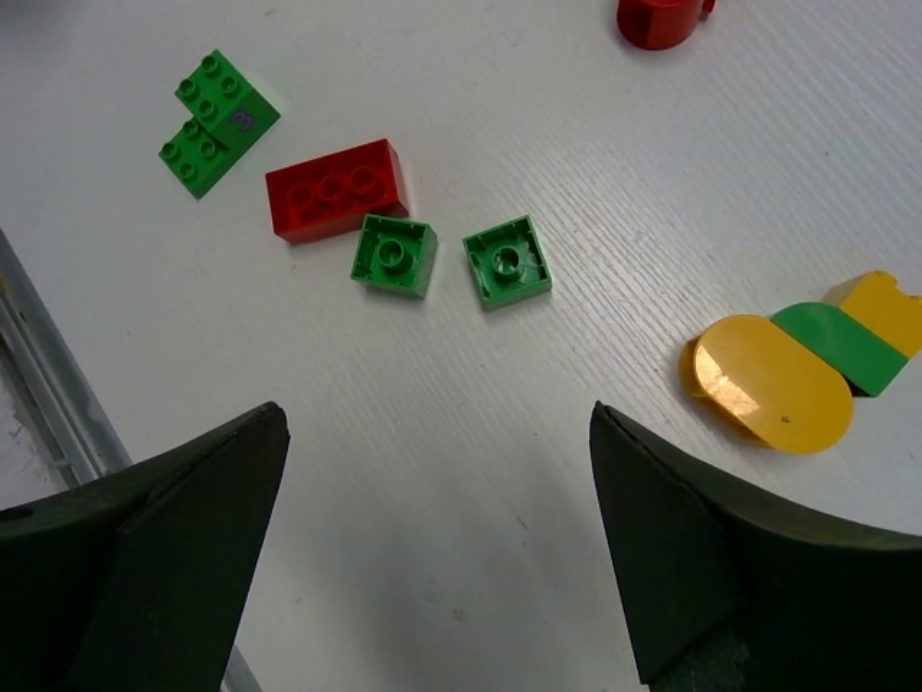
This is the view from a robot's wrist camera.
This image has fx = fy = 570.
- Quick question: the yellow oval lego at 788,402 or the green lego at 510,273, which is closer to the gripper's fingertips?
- the green lego
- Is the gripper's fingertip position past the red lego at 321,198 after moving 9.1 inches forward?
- yes
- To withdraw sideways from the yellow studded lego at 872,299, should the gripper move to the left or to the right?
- left
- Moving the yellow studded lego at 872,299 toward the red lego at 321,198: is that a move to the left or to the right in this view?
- left
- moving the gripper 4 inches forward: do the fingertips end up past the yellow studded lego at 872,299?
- yes
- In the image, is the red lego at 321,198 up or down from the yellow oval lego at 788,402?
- up
